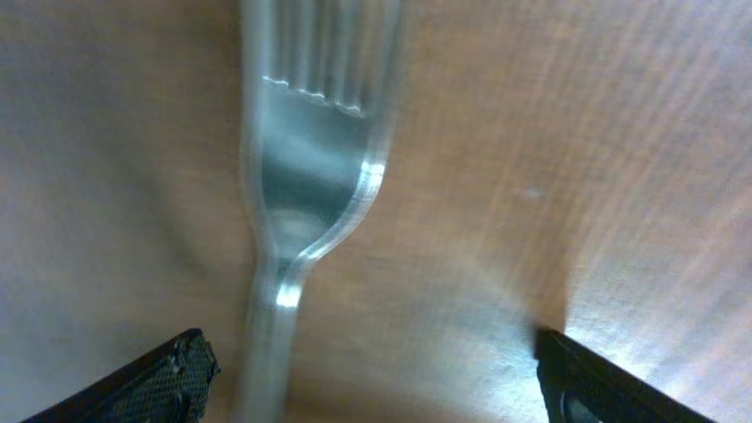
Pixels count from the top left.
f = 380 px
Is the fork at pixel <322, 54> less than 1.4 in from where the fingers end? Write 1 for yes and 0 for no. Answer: 0
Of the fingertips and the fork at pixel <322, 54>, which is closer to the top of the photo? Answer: the fork at pixel <322, 54>
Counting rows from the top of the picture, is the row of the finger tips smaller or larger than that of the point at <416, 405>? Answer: smaller
